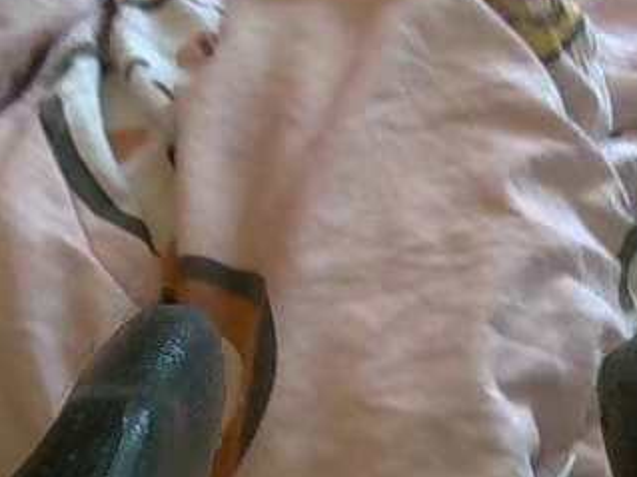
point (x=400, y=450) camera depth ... 238 mm.
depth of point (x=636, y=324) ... 316 mm.
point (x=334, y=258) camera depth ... 272 mm.
